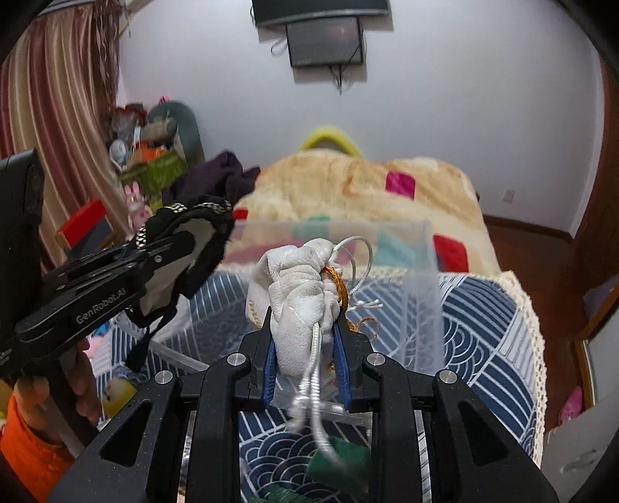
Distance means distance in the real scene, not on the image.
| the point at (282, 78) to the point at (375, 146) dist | 68.6 cm. |
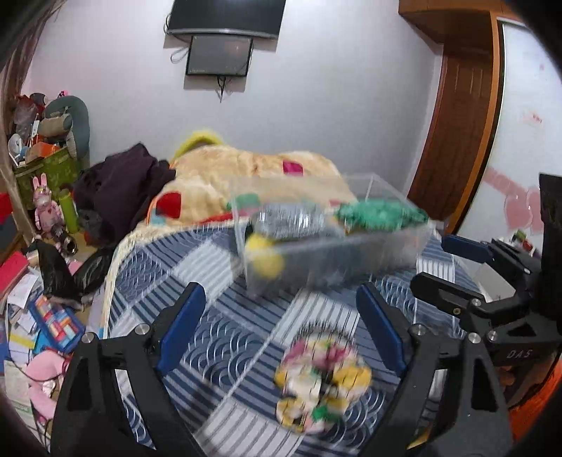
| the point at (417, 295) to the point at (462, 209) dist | 141.1 cm. |
